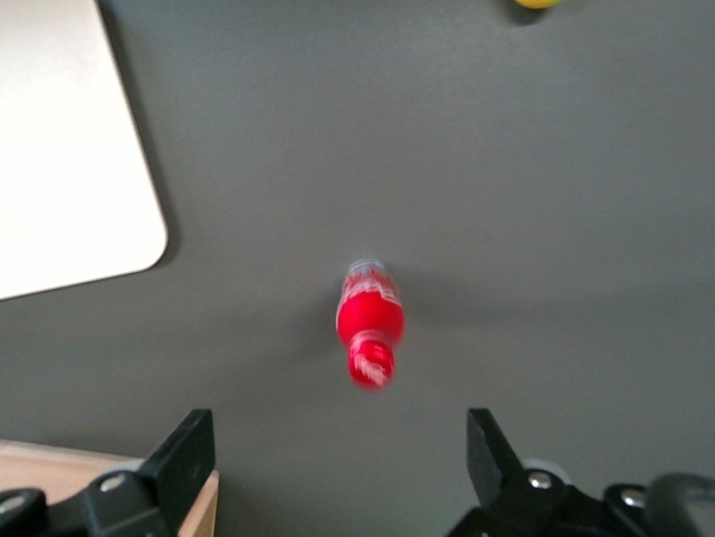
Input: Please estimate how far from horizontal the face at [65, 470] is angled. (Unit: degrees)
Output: 73°
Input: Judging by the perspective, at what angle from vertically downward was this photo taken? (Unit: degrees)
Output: 12°
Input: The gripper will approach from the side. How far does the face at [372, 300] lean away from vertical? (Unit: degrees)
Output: 10°
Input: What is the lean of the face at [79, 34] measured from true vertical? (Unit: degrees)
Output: 89°
